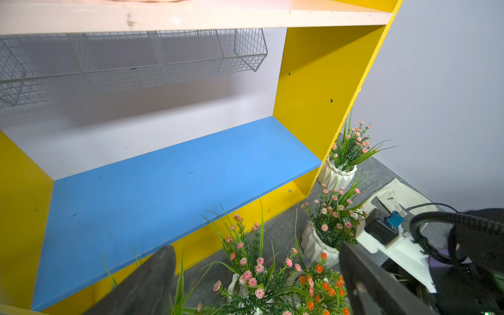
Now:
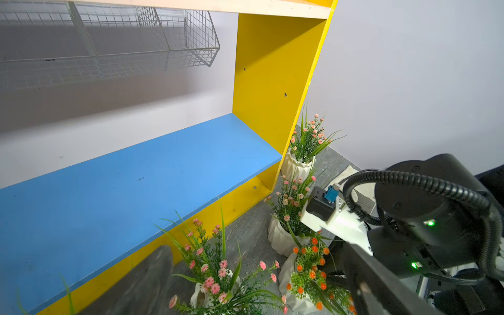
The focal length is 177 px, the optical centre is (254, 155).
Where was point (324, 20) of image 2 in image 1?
[383, 26]
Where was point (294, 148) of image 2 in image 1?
[335, 155]
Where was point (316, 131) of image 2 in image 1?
[360, 138]
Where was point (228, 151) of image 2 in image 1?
[268, 153]
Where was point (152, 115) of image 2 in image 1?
[199, 114]
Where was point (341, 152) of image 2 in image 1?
[386, 164]
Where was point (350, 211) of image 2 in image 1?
moved
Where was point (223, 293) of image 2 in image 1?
[260, 288]
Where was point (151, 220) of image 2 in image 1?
[199, 210]
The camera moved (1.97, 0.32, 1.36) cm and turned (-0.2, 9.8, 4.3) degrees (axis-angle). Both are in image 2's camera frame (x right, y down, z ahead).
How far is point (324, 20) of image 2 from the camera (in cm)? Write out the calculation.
Same point in image 1: (383, 26)
Lens distortion: small, but non-square pixels can throw off triangulation
Estimated depth ≈ 24.9 cm
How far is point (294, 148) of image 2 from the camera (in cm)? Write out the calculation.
Same point in image 1: (335, 155)
Lens distortion: small
Corrected for the turn = (335, 155) rotated by (0.2, -9.8, -4.3) degrees = (301, 150)
Disparity in x = 301 - 294 = 7 px, too small to triangulate
Estimated depth ≈ 46.0 cm
